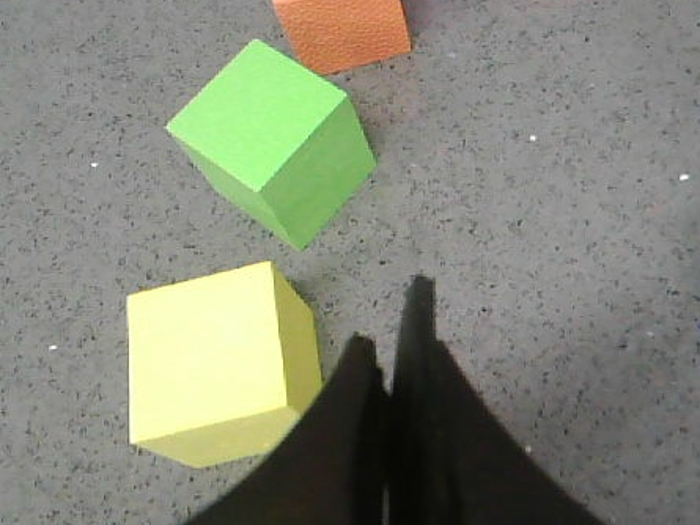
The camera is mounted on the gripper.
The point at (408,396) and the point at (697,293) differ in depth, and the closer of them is the point at (408,396).
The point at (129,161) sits 0.425 m from the camera.
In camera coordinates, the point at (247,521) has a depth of 0.072 m.
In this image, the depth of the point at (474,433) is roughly 0.089 m.
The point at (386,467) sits 0.115 m from the camera.
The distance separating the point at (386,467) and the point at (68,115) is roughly 0.390 m.
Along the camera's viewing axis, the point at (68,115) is 0.449 m out.
